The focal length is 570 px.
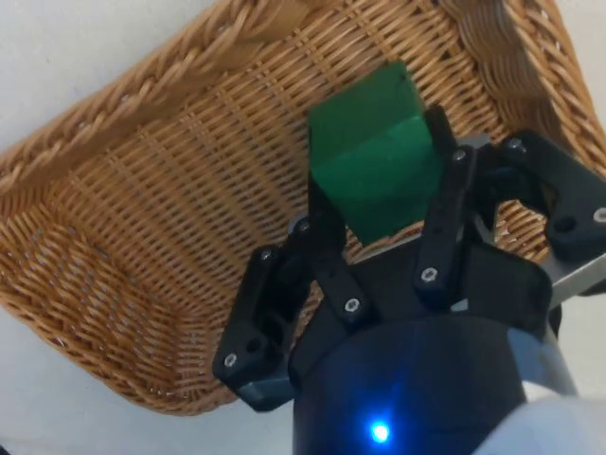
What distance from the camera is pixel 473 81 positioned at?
28.1cm

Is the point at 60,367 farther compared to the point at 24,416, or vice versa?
the point at 24,416

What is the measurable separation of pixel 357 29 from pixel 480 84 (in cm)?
6.6

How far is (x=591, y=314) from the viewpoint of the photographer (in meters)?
0.400

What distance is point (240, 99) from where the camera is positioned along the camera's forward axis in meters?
0.288

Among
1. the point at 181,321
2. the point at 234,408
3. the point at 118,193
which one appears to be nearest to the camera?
the point at 118,193

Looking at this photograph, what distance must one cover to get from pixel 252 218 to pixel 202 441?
0.852ft

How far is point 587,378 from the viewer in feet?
1.451

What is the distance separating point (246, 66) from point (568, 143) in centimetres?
14.9

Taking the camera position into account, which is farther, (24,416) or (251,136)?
(24,416)

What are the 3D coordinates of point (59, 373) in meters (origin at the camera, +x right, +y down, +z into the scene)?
(-0.189, 0.105, 0.447)

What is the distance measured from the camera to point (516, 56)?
0.775 ft

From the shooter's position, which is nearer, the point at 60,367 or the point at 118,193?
the point at 118,193

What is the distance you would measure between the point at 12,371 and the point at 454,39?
0.393 m

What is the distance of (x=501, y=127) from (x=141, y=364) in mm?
250

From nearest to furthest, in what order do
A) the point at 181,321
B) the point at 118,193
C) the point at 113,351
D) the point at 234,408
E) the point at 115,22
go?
the point at 115,22 < the point at 118,193 < the point at 113,351 < the point at 181,321 < the point at 234,408

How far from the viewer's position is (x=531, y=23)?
0.718 feet

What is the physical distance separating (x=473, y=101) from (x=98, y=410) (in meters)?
0.379

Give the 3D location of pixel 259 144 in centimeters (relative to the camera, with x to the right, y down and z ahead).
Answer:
(-2.4, -4.9, 30.3)

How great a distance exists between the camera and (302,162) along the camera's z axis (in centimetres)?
30.9

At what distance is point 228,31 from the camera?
0.221m

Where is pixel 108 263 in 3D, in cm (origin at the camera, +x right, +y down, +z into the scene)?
(-12.1, 1.5, 35.5)

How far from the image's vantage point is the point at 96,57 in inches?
11.43
